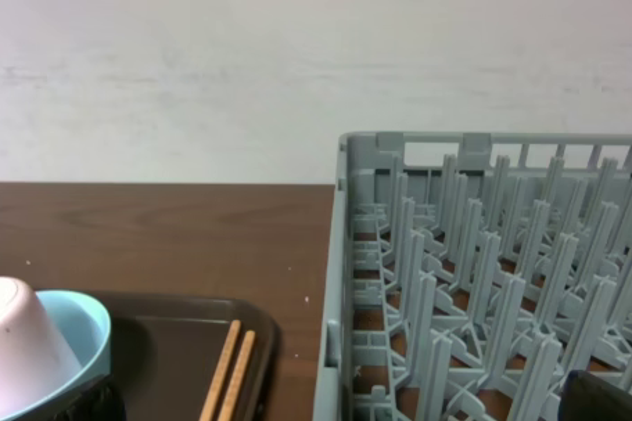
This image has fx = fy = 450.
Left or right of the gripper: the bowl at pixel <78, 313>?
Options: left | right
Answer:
left
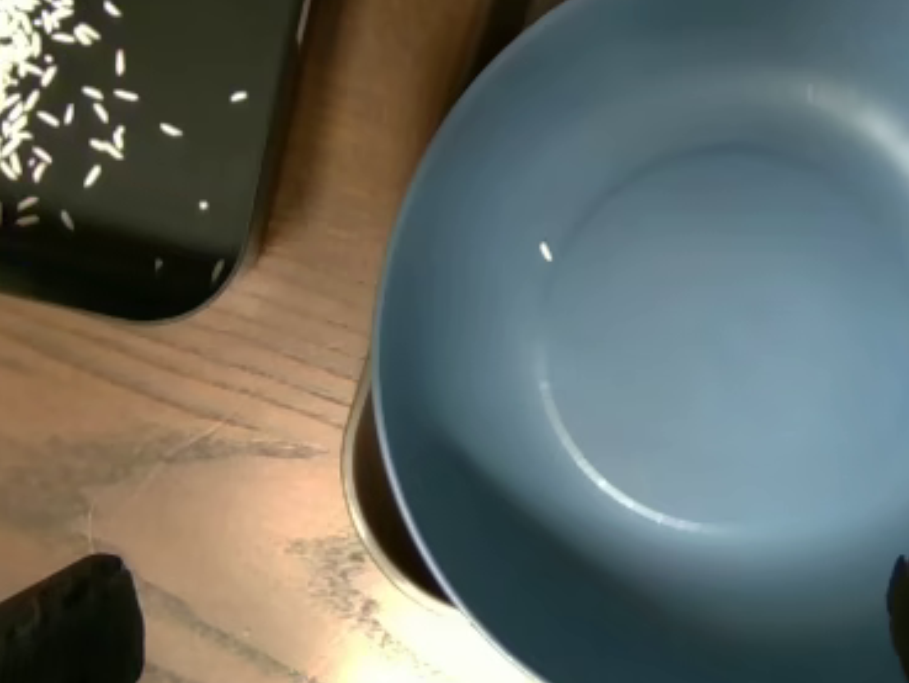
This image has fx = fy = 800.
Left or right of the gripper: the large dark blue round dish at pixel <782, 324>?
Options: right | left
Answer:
right
